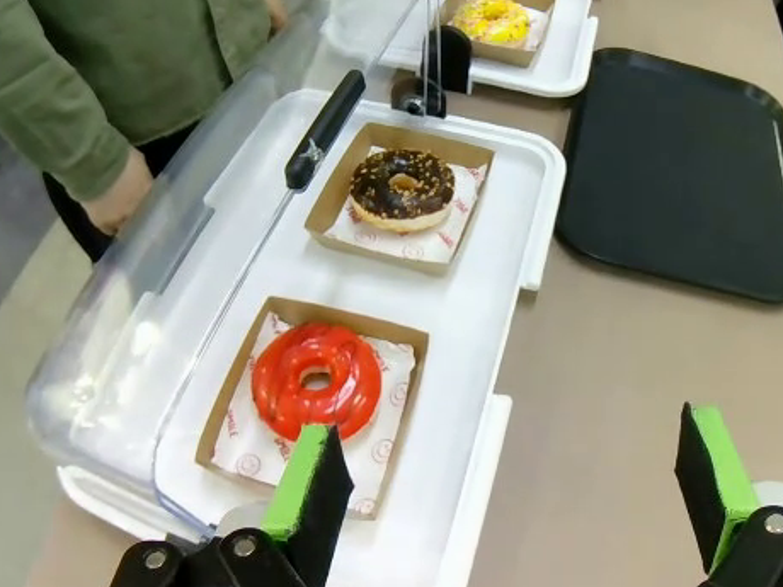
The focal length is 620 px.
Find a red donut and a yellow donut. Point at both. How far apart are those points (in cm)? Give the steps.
Red donut: pixel (331, 349), depth ≈ 42.4 cm
Yellow donut: pixel (496, 21), depth ≈ 71.4 cm
Difference in the image plane ≈ 36.9 cm
Depth difference = 71.4 − 42.4 = 29.0 cm
Straight-line distance = √(difference in the image plane² + depth difference²) = √(36.9² + 29.0²) = 46.9 cm
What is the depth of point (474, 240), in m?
0.54
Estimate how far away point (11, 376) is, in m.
1.30
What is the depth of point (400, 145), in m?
0.59
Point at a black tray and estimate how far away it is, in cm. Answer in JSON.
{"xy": [681, 191], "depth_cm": 60.2}
